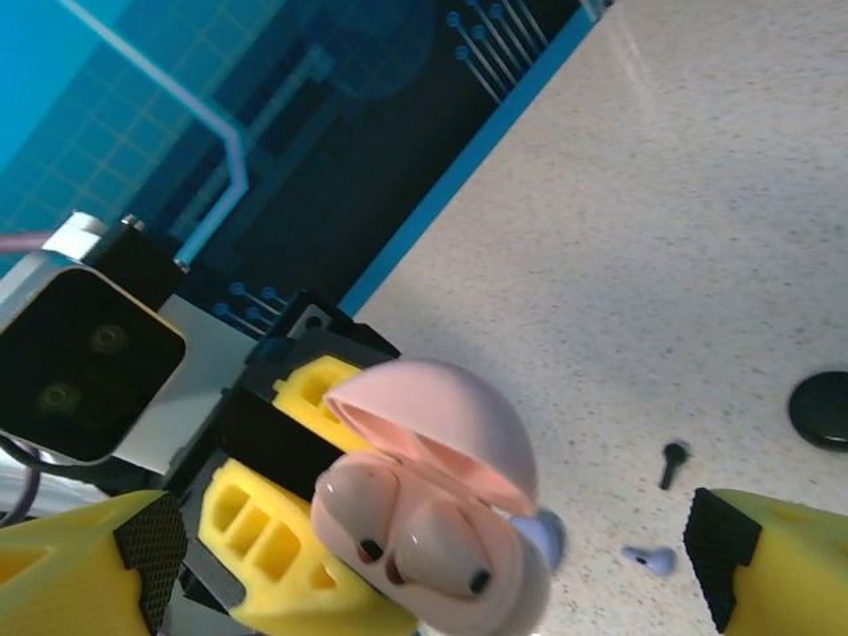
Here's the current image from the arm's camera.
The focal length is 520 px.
Operator: Would the test x < width / 2 evaluate to true for the lavender earbud located at [652, 558]? Format: JSON
Robot: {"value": "no"}
Operator: On which side of the lavender earbud located at [652, 558], left or right as the camera sees it, should a brace go so it doesn't tip when the gripper pulls it sideways? Format: JSON
Robot: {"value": "left"}
